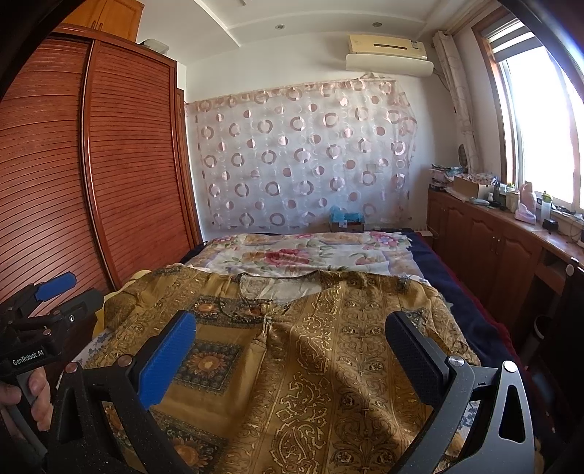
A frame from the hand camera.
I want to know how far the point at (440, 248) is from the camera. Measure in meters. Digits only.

1.71

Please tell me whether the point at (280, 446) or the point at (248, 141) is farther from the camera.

point at (248, 141)

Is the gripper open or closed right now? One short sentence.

The gripper is open.

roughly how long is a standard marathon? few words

About 42.2 km

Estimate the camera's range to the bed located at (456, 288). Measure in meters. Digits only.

0.74

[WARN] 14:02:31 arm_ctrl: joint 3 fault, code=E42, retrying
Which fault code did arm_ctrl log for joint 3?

E42

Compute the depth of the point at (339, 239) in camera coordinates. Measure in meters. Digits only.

1.40

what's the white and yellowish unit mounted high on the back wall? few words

An air conditioner

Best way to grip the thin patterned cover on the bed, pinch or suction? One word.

Pinch

